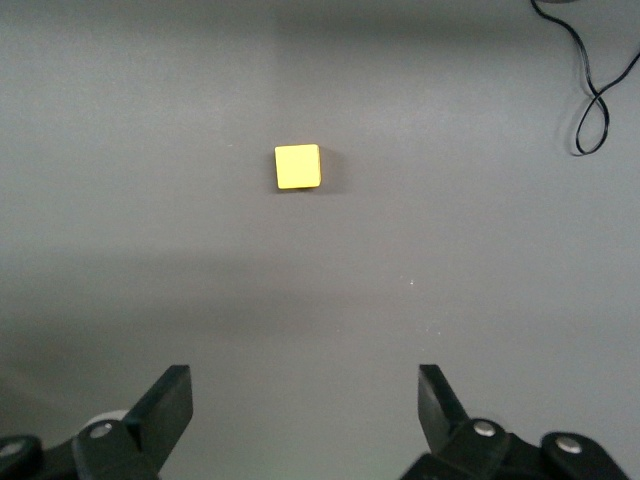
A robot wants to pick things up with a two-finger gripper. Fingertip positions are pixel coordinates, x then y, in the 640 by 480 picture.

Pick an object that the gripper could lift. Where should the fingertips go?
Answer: [[272, 169], [327, 163]]

